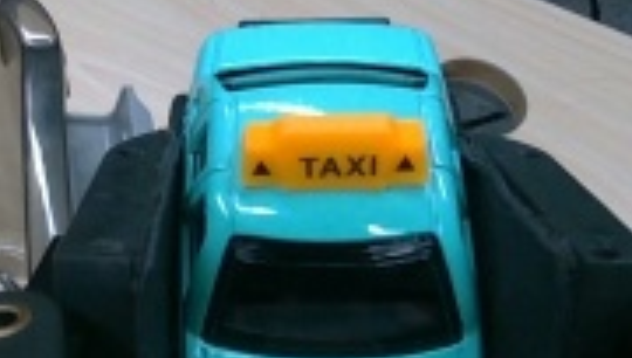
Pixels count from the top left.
Operator: How far away from the viewer does the turquoise toy taxi at column 328, row 282 sit (inches)? Reply in plain English.
Robot: The turquoise toy taxi at column 328, row 282 is at a depth of 3.3 inches.
Operator: Camera-to-point at column 79, row 342 range (inches)? Reply in plain English.
Robot: Measured from the camera, the point at column 79, row 342 is 2.8 inches away.
Operator: Depth comparison between the point at column 440, row 131 and the point at column 149, row 264: which is farther? Reply in plain English.
Robot: Of the pair the point at column 440, row 131 and the point at column 149, row 264, the one farther out is the point at column 440, row 131.
Operator: What is the depth value of the point at column 159, row 191 (inches)? Reply in plain English.
Robot: In camera coordinates, the point at column 159, row 191 has a depth of 3.3 inches.
